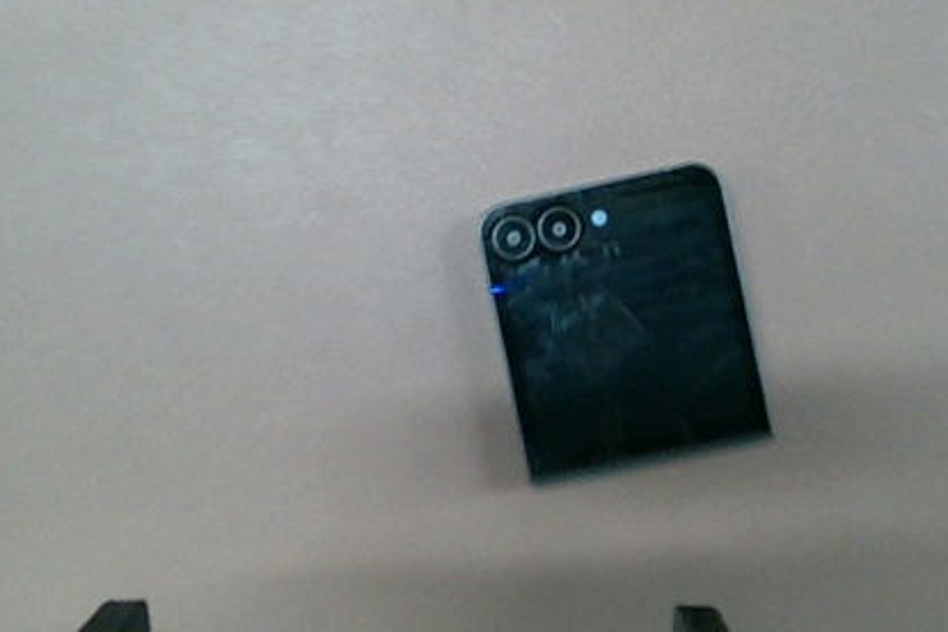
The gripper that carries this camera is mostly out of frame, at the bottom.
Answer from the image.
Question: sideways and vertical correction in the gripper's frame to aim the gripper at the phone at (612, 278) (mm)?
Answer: 51mm to the right, then 56mm up

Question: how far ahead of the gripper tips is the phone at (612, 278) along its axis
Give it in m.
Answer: about 0.103m

